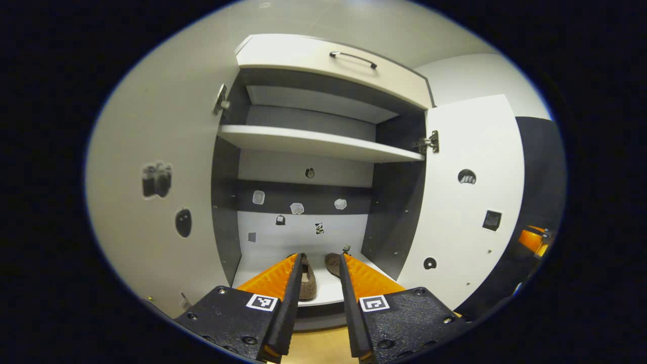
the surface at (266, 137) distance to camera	285 millimeters
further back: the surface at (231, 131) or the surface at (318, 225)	The surface at (318, 225)
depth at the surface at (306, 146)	373 millimeters
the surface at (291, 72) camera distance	250 millimeters
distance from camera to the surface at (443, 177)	294 millimeters
